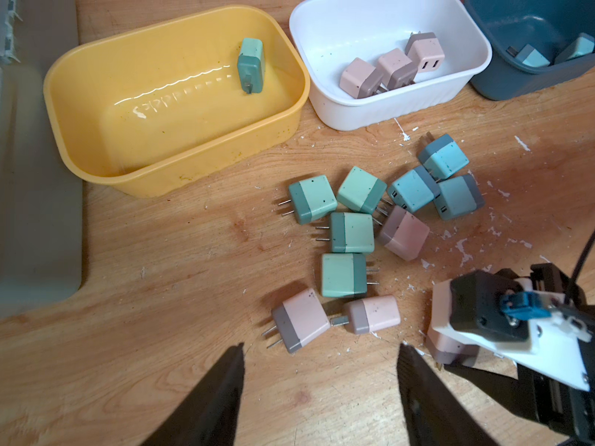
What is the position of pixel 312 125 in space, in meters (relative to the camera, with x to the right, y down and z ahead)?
(0.022, -0.123, 0.332)

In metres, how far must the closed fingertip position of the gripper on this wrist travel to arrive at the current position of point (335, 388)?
0.18

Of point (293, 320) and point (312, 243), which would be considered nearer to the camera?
point (293, 320)

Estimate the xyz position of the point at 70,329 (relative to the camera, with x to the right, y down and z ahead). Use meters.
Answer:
(-0.211, 0.093, 0.256)

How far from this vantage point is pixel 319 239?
278mm

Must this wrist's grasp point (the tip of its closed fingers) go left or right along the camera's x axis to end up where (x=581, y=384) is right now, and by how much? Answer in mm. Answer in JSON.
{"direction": "right", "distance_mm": 155}

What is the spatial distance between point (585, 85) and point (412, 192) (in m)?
0.40

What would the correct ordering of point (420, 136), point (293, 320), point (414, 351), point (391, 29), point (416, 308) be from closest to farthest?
point (414, 351), point (293, 320), point (416, 308), point (420, 136), point (391, 29)

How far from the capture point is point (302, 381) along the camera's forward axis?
243mm

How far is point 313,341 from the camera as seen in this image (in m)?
0.25

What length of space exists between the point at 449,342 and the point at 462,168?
0.19m

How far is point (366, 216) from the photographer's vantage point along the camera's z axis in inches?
10.50

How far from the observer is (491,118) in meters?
0.34

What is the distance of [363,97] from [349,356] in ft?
0.97

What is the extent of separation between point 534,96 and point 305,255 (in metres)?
0.43

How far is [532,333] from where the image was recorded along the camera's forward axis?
138 millimetres

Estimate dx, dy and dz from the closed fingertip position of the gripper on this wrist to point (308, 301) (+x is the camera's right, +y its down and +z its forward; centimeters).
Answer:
(0.3, 2.2, 14.4)

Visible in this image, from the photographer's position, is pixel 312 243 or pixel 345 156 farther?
pixel 345 156

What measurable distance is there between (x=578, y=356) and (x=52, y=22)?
21.32 inches

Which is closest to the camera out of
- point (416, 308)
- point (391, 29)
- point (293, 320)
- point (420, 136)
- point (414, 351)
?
point (414, 351)

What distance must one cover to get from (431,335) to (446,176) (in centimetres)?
17.0

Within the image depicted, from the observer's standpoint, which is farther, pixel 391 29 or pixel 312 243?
pixel 391 29

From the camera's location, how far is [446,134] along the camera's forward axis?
0.30 meters

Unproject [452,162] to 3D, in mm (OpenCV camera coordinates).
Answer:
(189, -69, 287)

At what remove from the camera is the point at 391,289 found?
268 mm

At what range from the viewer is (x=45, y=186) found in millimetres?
231

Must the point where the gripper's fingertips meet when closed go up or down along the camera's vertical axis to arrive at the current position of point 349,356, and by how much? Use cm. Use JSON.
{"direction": "down", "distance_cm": 7.7}
